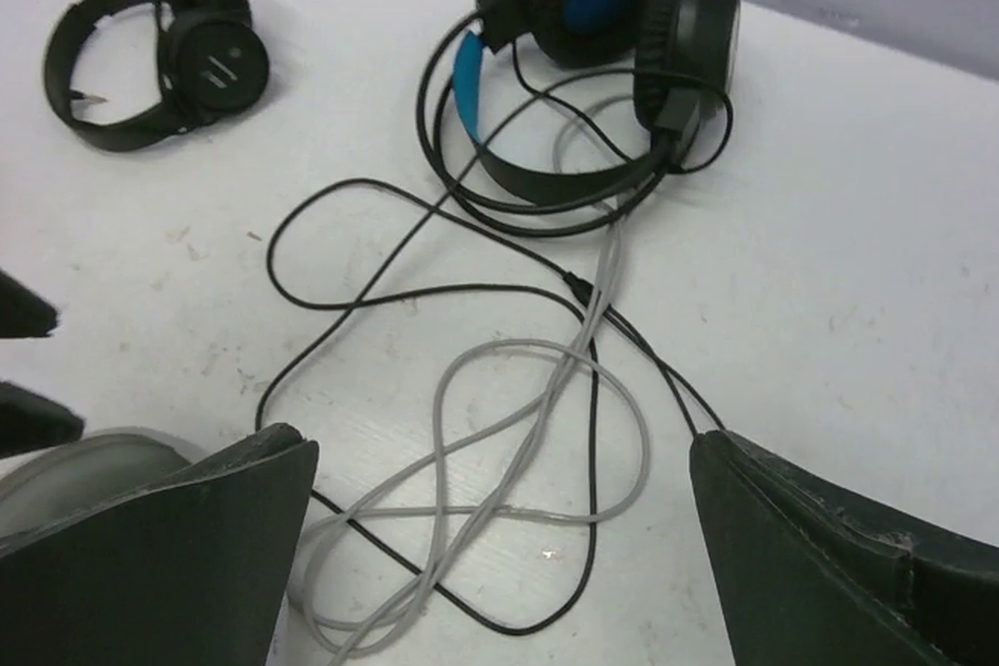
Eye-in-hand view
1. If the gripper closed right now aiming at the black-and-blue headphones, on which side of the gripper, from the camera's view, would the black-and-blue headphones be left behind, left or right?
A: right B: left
A
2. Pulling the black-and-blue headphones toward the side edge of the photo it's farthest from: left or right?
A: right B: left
B
